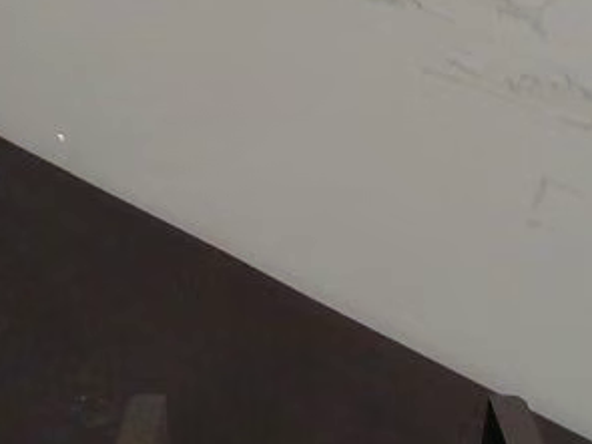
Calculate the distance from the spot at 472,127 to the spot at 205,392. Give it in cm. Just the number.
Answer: 18.4
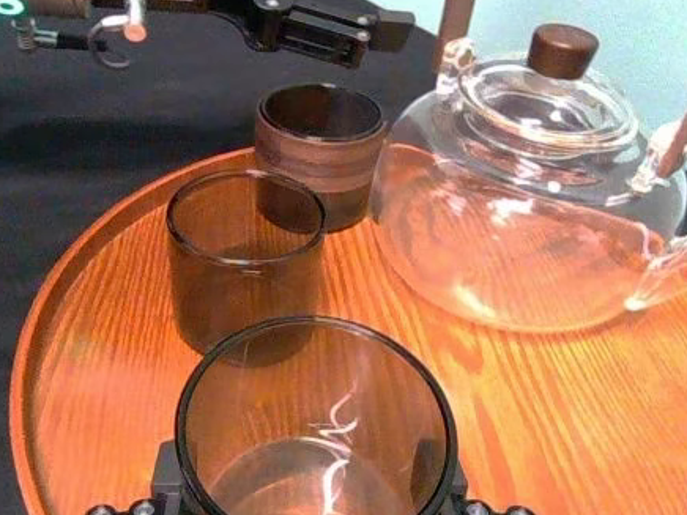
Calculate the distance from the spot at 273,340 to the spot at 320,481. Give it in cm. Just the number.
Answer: 4.7
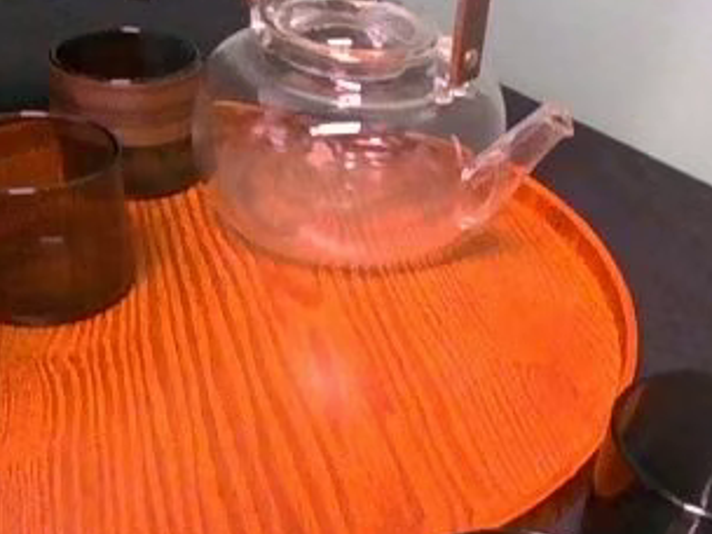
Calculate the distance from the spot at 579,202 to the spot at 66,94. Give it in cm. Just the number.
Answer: 26.0
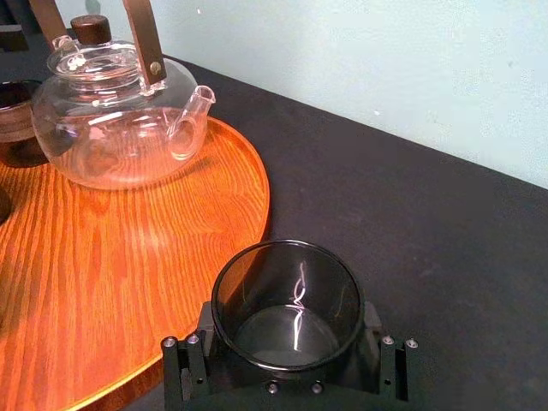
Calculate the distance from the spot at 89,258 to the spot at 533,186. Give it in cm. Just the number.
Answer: 37.4
